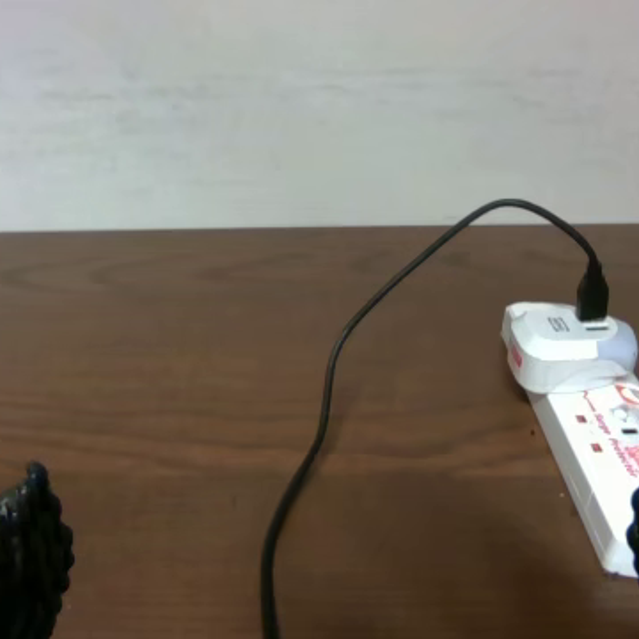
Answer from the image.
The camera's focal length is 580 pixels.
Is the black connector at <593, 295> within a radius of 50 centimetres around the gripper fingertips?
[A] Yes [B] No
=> A
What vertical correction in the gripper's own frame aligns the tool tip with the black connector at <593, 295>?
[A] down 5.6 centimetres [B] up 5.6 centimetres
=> A
